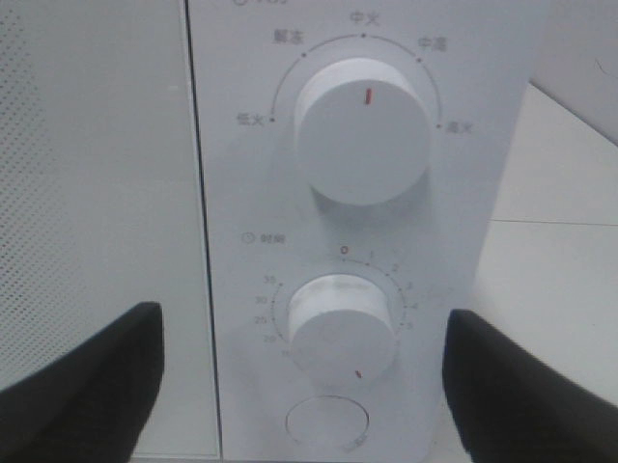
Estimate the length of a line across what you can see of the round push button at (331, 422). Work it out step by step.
Actual span ≈ 3.6 cm
Opposite edges: (286, 417), (367, 427)
Span in the image = √((367 − 286)² + (427 − 417)²) = 82 px
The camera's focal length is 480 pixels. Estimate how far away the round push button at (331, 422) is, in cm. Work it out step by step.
Depth = focal length × actual span ÷ span in the image = 480 × 3.6 ÷ 82 = 21.1 cm
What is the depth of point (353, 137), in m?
0.124
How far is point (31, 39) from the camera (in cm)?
12.6
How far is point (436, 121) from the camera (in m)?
0.139
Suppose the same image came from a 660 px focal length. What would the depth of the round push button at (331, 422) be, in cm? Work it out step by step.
Depth = focal length × actual span ÷ span in the image = 660 × 3.6 ÷ 82 = 29.0 cm
